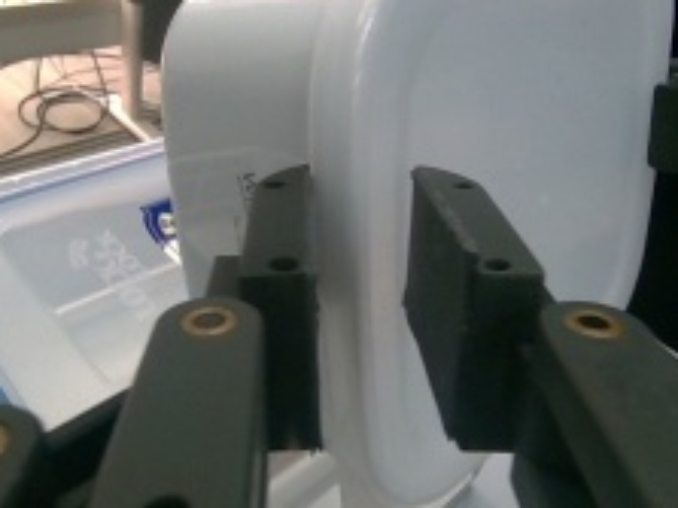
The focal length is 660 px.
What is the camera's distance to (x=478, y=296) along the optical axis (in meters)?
0.082

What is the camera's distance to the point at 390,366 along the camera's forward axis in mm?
136

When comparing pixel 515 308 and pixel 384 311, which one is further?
pixel 384 311

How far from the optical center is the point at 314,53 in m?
0.122

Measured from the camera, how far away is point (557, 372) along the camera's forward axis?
0.228ft

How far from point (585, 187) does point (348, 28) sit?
0.108 metres

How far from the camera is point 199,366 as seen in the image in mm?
66

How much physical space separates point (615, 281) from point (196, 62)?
0.138 meters

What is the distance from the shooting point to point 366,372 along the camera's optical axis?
0.432 feet

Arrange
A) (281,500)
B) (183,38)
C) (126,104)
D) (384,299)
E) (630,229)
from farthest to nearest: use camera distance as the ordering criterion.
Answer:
(126,104) > (281,500) > (630,229) > (183,38) > (384,299)

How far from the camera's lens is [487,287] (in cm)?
8.1

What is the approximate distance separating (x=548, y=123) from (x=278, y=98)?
0.079 metres

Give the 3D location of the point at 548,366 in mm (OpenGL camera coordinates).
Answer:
(23, -12, -72)

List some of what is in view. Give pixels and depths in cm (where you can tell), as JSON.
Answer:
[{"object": "container", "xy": [497, 104], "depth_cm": 15.8}, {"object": "blue-sealed lid", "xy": [53, 275]}]

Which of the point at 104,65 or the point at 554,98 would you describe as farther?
the point at 104,65

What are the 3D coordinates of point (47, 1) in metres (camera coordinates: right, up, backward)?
(-0.730, 0.632, -1.610)

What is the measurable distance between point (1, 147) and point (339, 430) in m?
1.917

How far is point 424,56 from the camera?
4.91 inches
